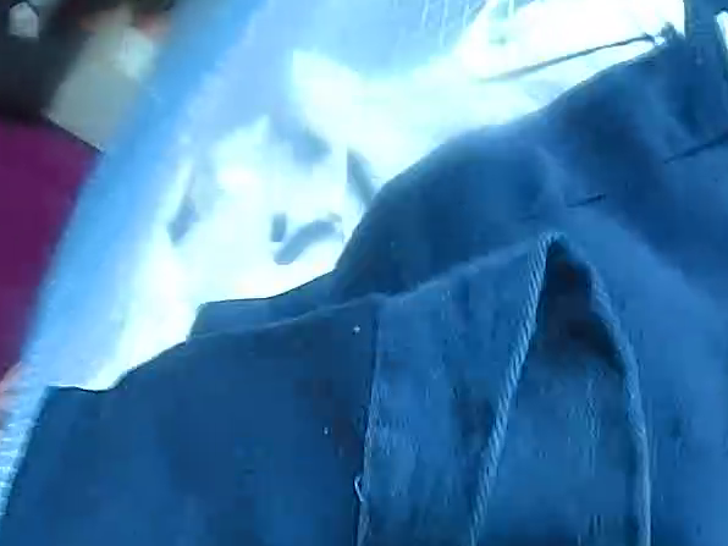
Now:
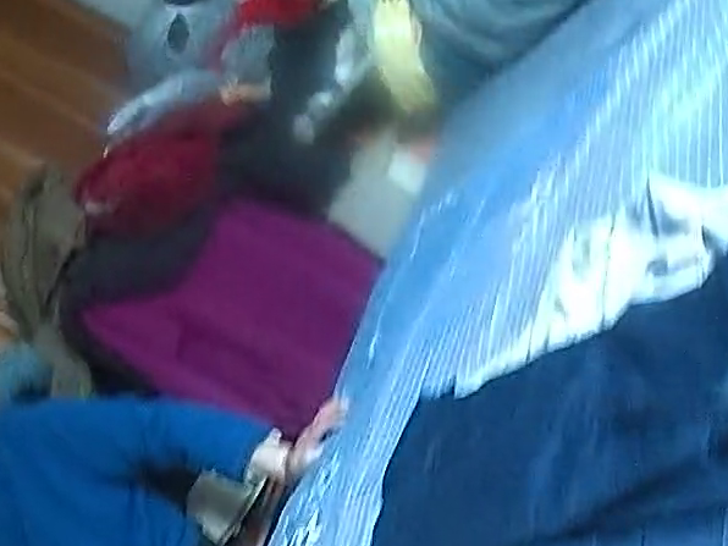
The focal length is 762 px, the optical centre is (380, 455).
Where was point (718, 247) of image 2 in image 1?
[366, 205]
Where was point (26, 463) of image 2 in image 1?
out of view
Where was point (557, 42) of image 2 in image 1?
out of view
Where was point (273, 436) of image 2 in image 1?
out of view
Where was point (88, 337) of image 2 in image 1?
out of view
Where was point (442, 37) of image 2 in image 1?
out of view
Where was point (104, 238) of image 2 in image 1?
out of view
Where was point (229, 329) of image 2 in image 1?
out of view
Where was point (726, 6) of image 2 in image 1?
out of view
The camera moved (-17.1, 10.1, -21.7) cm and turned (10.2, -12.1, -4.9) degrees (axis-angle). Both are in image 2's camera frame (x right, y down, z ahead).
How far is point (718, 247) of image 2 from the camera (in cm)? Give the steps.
Same point in image 1: (366, 205)
Lens distortion: too large to triangulate
Depth ≈ 44.7 cm
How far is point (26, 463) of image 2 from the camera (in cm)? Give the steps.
Same point in image 1: out of view, so can't triangulate
Depth ≈ 118.5 cm
